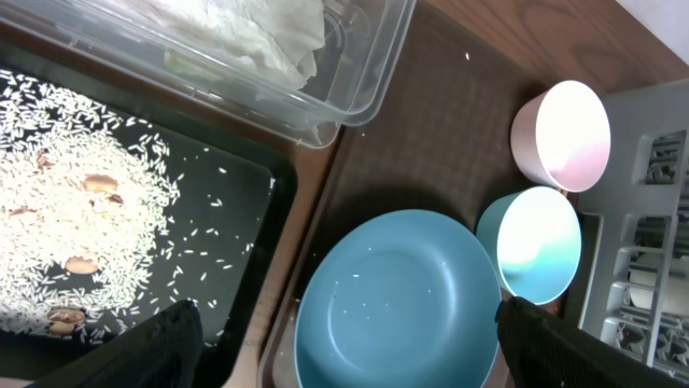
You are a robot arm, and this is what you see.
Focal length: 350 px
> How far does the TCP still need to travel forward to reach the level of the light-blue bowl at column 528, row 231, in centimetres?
26.5
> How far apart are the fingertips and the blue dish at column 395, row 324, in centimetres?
26.1
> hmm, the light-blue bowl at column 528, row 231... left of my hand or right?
right
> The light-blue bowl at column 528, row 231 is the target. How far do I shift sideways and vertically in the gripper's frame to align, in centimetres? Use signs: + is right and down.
(20.5, 13.8)
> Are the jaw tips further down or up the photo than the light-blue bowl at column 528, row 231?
down
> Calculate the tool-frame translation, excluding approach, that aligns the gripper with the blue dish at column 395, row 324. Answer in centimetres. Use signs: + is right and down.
(4.7, 18.7)
